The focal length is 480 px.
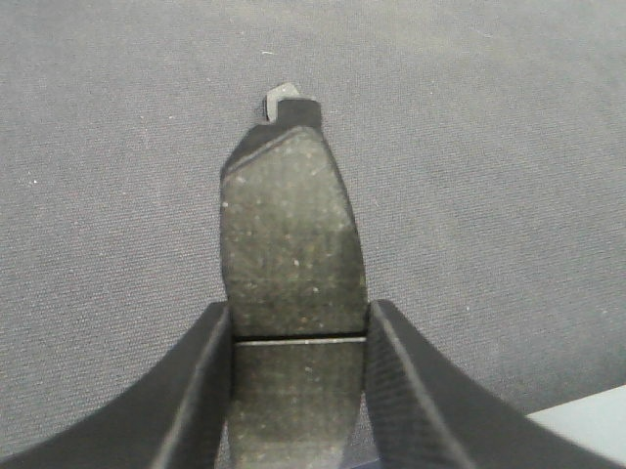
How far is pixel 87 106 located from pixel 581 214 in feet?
1.242

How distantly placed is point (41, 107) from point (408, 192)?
0.893 feet

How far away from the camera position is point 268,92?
0.370 meters

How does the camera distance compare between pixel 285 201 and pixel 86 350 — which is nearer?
pixel 285 201

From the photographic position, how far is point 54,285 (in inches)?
11.49

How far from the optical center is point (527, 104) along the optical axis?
42.1 centimetres

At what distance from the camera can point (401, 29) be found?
0.444 metres

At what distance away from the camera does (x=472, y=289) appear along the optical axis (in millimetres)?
331

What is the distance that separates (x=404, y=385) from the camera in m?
0.085

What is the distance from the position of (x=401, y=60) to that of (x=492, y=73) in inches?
3.27

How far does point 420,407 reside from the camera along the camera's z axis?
76 mm

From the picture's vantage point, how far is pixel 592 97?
436 mm

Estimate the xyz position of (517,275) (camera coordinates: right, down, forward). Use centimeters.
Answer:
(15.0, 4.2, 34.1)

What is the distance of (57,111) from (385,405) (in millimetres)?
337

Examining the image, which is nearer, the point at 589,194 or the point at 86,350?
the point at 86,350

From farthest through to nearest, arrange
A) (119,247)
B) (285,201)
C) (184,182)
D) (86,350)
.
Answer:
(184,182) > (119,247) > (86,350) > (285,201)

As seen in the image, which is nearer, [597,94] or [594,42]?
[597,94]

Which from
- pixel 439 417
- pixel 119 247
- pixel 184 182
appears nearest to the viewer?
pixel 439 417

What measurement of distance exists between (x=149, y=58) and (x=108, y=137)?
0.269 ft

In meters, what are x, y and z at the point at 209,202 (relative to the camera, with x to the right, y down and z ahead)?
(-0.064, -0.009, 0.332)

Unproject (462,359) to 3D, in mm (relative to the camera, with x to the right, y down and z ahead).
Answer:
(100, 91, 309)

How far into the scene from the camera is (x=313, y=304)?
0.360 feet

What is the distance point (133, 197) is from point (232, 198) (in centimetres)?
24.3
